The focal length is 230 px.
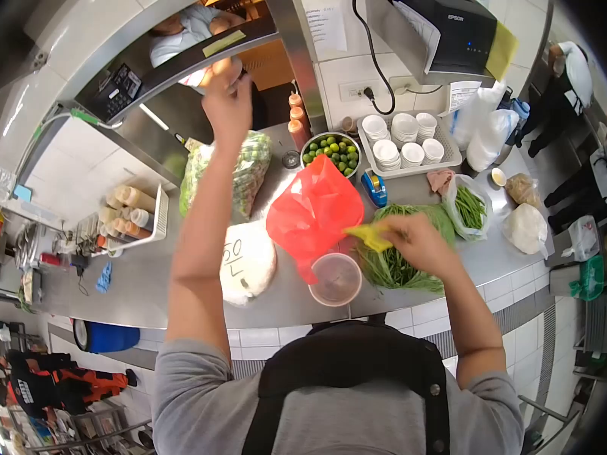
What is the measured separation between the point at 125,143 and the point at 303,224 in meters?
0.645

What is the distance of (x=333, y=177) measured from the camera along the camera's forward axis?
525mm

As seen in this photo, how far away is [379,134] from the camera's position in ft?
2.249

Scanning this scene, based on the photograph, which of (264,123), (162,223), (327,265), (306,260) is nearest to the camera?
(306,260)

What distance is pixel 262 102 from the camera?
53.79 inches

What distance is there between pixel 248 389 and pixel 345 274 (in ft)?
1.372

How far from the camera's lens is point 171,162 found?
0.814 m

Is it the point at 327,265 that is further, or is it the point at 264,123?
the point at 264,123

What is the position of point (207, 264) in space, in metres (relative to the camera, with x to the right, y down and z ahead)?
(-0.148, 0.057, 0.336)

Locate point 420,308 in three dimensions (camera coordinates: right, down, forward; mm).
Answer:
(790, 531, 1352)

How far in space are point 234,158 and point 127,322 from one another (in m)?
1.094

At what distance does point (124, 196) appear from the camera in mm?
673

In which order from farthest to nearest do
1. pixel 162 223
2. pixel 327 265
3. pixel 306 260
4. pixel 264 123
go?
pixel 264 123 > pixel 162 223 > pixel 327 265 > pixel 306 260

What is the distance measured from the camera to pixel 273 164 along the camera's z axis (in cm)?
81.8

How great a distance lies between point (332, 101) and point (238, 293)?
2.149 ft

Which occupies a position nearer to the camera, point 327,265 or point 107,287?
point 327,265

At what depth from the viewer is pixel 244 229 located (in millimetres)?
753

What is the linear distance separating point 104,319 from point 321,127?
1393mm

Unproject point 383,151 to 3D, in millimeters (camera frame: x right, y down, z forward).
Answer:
(248, -232, 664)

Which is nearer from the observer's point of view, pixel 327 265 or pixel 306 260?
pixel 306 260

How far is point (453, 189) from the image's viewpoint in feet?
1.821

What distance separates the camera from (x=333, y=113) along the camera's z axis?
68.7 centimetres

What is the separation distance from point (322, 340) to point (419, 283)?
361 mm
